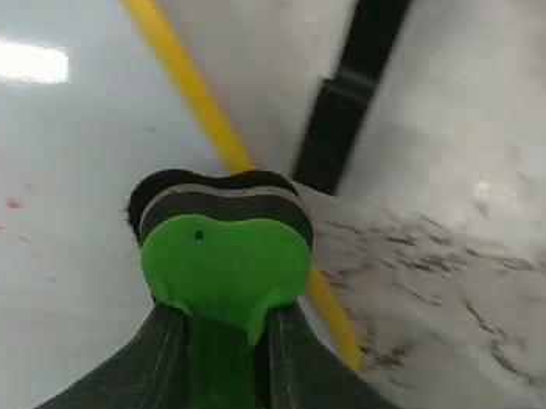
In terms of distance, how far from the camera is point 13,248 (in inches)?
6.69

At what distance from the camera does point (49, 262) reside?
0.171 meters

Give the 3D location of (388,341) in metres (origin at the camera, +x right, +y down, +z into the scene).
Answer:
(0.033, 0.039, 0.175)

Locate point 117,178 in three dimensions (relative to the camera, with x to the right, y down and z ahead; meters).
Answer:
(-0.042, -0.007, 0.166)

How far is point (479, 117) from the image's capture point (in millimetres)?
170

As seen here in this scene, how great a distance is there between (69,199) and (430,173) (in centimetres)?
10.0

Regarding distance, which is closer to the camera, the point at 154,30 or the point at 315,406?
the point at 315,406

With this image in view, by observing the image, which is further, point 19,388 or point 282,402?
point 19,388

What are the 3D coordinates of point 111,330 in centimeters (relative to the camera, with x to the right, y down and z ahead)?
(-4.7, 3.7, 17.6)

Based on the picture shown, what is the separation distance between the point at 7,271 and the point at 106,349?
0.119ft

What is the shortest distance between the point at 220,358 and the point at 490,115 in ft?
0.360

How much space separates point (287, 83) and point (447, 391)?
9.9 cm

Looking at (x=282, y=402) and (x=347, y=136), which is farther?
(x=347, y=136)

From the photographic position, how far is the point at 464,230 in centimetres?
17.1

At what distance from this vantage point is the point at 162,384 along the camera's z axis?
8.9cm

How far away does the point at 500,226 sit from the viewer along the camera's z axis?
17.0cm

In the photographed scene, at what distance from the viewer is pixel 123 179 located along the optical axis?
16.6 centimetres

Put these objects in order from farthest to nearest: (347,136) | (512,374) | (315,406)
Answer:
(512,374) → (347,136) → (315,406)

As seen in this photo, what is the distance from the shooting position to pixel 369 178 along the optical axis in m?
0.175

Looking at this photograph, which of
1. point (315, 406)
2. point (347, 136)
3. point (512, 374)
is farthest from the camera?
point (512, 374)

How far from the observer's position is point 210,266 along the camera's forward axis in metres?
0.121

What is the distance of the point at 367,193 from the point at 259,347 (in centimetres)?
8.1
